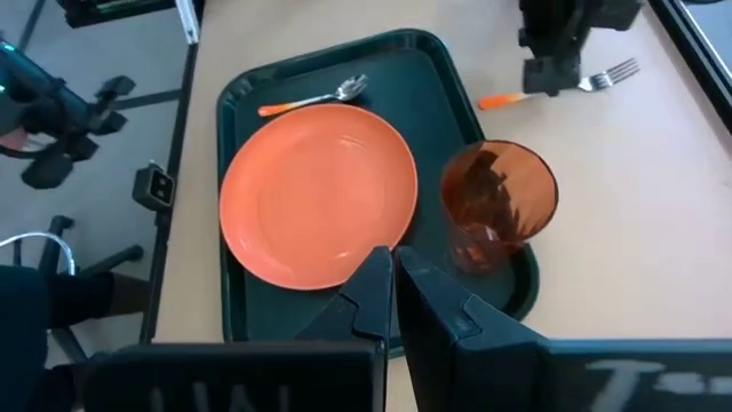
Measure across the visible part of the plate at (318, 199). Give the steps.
True span ≈ 25.4 cm
Edges: (233, 255), (399, 135)
Span in the image = √((399 - 233)² + (255 - 135)²) = 205 px
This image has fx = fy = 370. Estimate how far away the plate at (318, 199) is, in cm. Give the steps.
Distance from the camera = focal length · true span / span in the image = 370 · 25.4 / 205 = 45.8 cm
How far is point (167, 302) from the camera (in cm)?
46.9
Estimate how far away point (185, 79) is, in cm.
63.6
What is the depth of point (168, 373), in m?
0.03
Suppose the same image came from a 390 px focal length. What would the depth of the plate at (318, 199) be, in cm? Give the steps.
Distance from the camera = focal length · true span / span in the image = 390 · 25.4 / 205 = 48.3 cm
